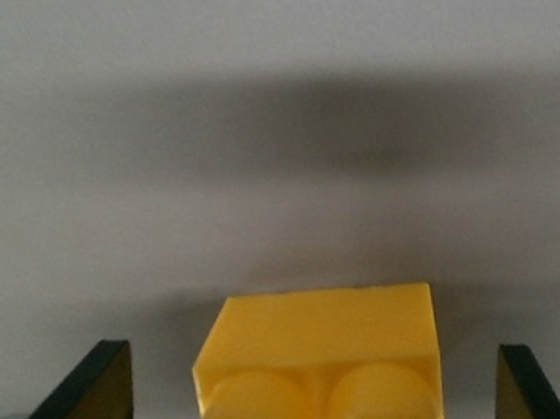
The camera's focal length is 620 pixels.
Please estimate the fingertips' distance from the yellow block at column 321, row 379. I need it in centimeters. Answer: 1.1 cm
